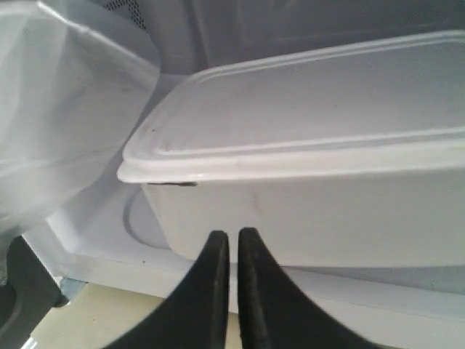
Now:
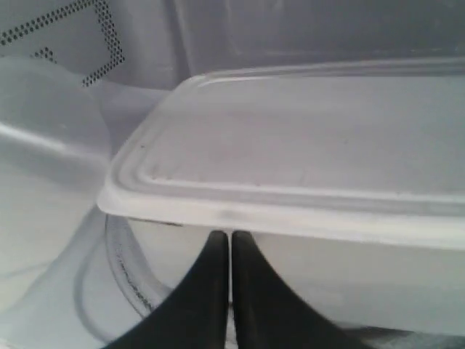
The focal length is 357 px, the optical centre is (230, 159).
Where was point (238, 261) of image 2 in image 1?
on the gripper
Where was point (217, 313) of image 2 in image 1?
on the gripper
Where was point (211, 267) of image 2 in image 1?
on the gripper
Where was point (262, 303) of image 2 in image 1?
on the gripper
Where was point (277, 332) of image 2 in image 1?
on the gripper
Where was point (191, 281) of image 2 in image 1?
on the gripper
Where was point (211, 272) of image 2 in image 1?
on the gripper
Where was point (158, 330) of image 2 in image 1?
on the gripper
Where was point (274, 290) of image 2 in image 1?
on the gripper
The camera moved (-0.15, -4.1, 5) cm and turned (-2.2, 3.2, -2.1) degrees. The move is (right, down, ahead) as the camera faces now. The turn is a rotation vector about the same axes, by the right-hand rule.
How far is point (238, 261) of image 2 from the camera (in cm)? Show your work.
Match in image 1: it moves with the camera, so can't triangulate
Estimated depth ≈ 9.6 cm
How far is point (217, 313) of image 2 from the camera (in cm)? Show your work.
Match in image 1: it moves with the camera, so can't triangulate
Estimated depth ≈ 7.0 cm
